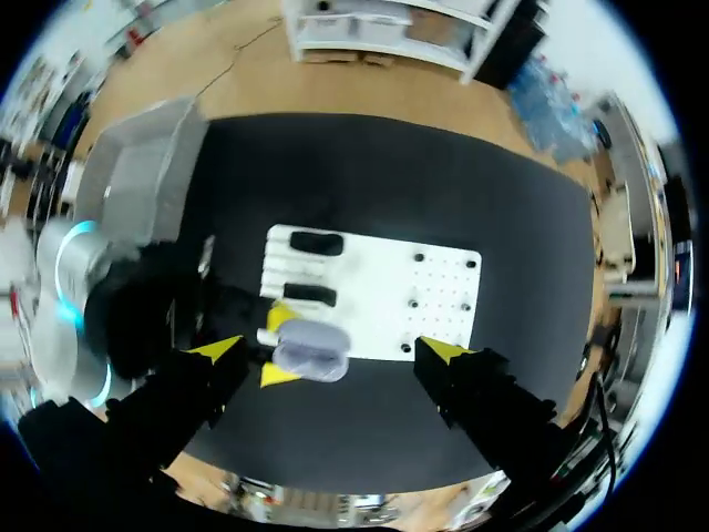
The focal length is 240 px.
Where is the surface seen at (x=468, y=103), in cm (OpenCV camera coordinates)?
(81.9, -99.5, 109.2)

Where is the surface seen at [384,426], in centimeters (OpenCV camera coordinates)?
(6.7, 25.3, 28.3)

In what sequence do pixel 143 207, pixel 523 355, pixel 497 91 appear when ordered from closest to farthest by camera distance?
pixel 523 355 < pixel 143 207 < pixel 497 91

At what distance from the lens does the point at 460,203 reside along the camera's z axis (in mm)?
302

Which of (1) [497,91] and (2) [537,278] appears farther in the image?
(1) [497,91]

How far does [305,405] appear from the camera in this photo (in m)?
0.29

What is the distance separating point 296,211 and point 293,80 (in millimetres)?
1368

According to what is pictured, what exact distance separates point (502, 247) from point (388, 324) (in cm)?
21.2

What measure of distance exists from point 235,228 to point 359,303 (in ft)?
0.65

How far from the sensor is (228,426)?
285mm

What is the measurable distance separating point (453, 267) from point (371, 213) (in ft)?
0.44

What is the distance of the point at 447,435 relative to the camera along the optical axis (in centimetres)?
27.7

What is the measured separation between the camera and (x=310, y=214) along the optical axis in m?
0.31

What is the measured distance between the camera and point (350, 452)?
0.922 ft

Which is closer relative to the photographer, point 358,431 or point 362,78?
point 358,431

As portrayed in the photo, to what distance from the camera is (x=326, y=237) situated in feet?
0.89

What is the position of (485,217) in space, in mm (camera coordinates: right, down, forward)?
(218, -61, 300)

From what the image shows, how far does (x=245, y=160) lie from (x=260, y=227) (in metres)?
0.11

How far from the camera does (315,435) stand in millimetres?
284

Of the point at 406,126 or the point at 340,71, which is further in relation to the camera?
the point at 340,71

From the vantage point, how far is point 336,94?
1122mm

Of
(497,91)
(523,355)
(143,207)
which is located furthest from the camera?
(497,91)

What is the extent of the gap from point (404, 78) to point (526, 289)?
1.45m
